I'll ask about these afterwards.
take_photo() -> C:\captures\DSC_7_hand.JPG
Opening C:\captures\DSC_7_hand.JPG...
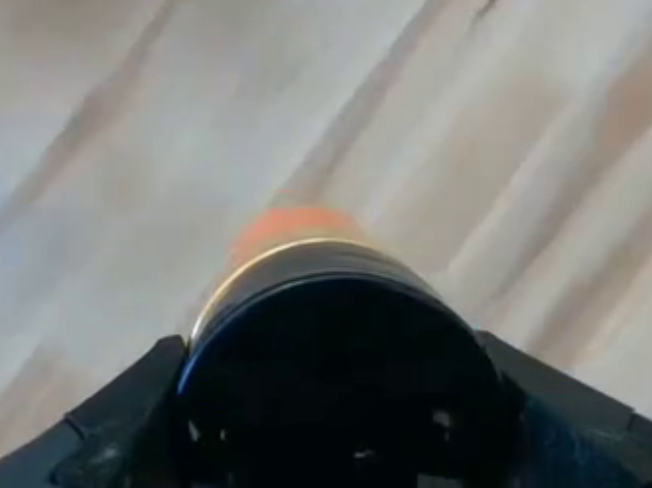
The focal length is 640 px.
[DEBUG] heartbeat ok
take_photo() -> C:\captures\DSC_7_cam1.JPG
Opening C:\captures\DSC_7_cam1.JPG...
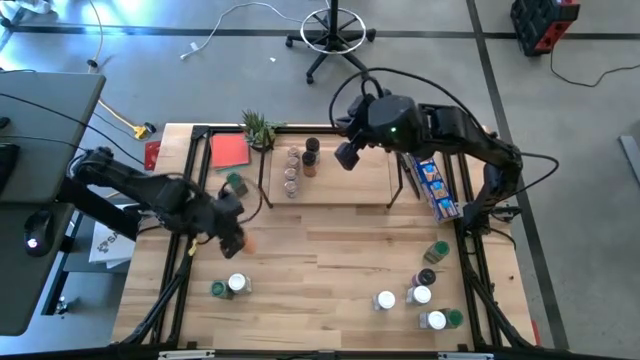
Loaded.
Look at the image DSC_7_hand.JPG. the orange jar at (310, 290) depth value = 8.2cm
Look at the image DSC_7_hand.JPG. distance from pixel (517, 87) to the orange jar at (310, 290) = 26.4cm
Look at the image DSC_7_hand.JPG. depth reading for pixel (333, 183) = 29.2cm
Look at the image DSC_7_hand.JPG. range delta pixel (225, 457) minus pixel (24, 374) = -17.5cm
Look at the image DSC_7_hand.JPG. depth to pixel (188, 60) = 26.8cm
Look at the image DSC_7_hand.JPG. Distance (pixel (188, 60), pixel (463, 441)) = 22.3cm
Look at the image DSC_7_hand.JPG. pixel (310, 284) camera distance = 8.2cm
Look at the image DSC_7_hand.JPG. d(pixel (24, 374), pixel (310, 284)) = 22.2cm
